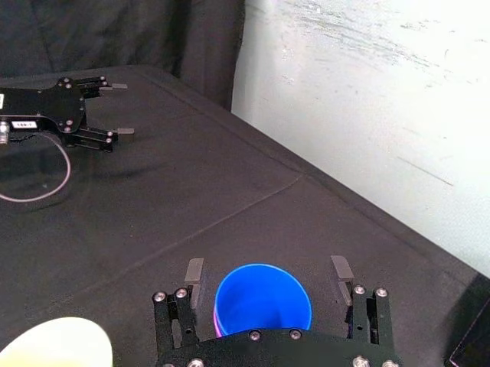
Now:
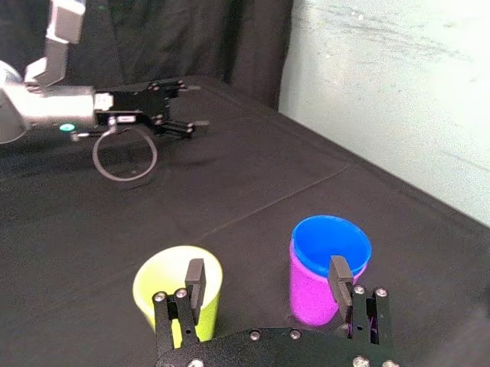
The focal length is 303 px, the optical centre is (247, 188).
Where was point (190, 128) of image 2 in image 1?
[110, 137]
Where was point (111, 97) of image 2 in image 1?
[3, 96]
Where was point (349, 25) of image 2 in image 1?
[306, 18]
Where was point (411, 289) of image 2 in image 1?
hidden
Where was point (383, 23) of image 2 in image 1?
[341, 19]
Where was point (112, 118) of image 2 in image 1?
[3, 123]
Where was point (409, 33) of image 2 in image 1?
[366, 31]
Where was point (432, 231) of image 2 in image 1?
[386, 256]
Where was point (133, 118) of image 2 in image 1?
[34, 124]
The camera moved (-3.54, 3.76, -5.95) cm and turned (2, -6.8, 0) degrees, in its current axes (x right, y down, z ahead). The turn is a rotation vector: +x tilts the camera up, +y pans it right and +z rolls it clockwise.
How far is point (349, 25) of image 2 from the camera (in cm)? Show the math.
Match in image 1: (306, 18)
Lens distortion: small
Without the rotation = (306, 18) rotated by (-2, 6.8, 0) degrees = (343, 27)
Disparity in x = 343 − 349 = -6 px, too small to triangulate
Depth by eye ≈ 77.3 cm
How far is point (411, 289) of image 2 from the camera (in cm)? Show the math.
Match in image 1: hidden, so can't triangulate
Depth by eye ≈ 32.3 cm
